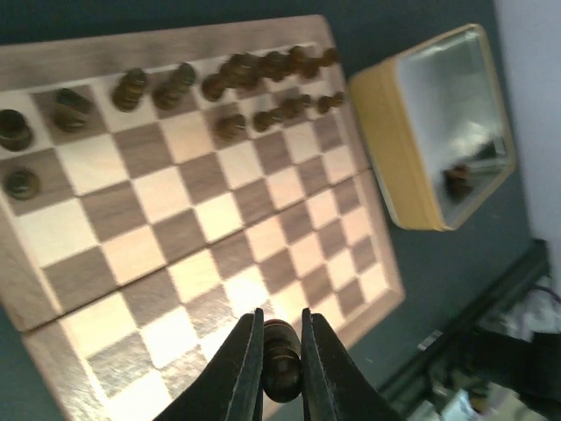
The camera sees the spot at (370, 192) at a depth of 0.329 m.
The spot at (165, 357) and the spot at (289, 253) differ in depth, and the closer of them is the spot at (165, 357).
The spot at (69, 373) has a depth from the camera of 0.191 m.
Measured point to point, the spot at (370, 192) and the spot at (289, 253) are 0.108 m apart.
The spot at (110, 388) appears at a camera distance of 0.203 m.
